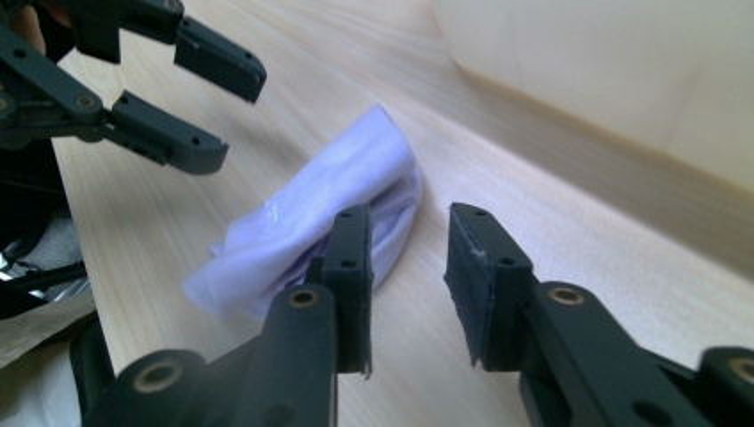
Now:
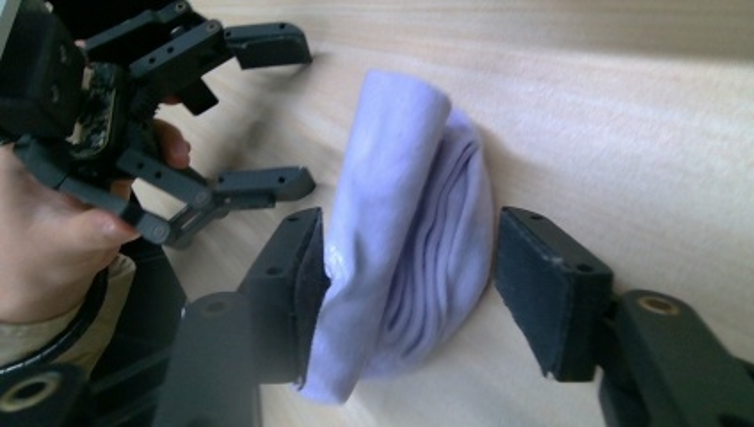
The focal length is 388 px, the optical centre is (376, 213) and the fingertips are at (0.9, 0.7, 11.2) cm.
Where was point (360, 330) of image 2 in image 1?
[262, 273]
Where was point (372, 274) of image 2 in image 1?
[292, 242]
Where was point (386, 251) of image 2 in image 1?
[311, 233]
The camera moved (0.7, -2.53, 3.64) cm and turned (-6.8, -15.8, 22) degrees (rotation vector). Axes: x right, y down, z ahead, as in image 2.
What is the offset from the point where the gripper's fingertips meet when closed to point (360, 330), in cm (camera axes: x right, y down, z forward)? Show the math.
Match in image 1: (262, 273)
Lens distortion: small
With the camera's turn undone = (262, 273) rotated by (6.8, 15.8, -22) degrees = (391, 243)
Parallax in y = 243 - 330 = -87 px
Pixels from centre = 243 - 213 = 30 px
Depth = (focal length * move down - pixels from centre * move ahead) / parallax = (388 * (-2.53) - 30 * 3.64) / (-87) = (-981.64 - 109.2) / (-87) = -1090.84 / (-87) = 12.5 cm
Right of the camera = (x - centre x) * depth / focal length = (360 - 376) * 12.5 / 388 = -0.5 cm
Down from the camera = (y - centre y) * depth / focal length = (330 - 213) * 12.5 / 388 = 3.8 cm
From the fingertips = (right, down, depth) - fingertips = (-0.5, 3.8, 12.5) - (0.9, 0.7, 11.2) = (-1.4, 3.1, 1.3) cm
Would the fingertips close on that exact spot? no
